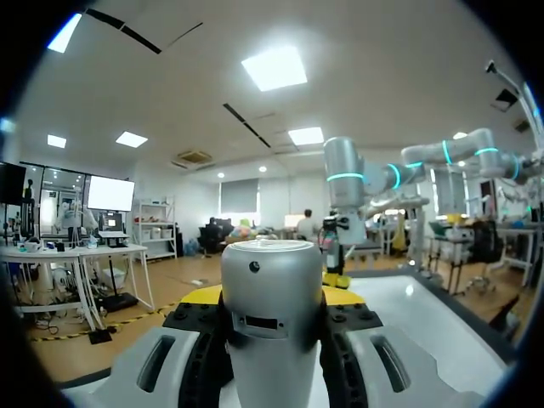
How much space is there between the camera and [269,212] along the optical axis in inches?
206.90

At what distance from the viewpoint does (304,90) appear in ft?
6.412

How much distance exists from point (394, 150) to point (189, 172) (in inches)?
218.87

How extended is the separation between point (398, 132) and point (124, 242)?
4602 millimetres

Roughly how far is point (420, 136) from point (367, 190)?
3.773 metres

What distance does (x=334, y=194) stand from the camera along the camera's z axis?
44.1cm

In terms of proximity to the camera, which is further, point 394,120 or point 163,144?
point 163,144

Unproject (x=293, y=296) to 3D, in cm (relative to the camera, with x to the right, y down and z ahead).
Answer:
(0.7, 3.6, 7.0)

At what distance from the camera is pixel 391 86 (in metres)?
1.565

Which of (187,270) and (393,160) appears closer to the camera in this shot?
(187,270)

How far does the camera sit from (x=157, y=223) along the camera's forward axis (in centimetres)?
386.4

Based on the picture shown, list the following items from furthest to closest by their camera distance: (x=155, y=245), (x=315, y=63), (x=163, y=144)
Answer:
(x=155, y=245)
(x=163, y=144)
(x=315, y=63)

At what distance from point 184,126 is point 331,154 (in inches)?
119.39

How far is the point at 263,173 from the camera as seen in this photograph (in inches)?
206.48

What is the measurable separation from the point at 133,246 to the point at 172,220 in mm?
3424

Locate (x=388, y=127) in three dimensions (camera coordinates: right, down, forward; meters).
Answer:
(2.072, -1.528, 2.586)

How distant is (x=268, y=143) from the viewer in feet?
11.757

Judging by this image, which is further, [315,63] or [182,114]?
[182,114]

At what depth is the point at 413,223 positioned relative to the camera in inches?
72.83

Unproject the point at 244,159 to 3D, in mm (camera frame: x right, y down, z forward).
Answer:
(-797, -1271, 4349)

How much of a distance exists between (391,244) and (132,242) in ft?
21.417

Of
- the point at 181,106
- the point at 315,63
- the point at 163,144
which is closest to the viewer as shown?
the point at 315,63

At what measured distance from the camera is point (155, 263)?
3.348 meters
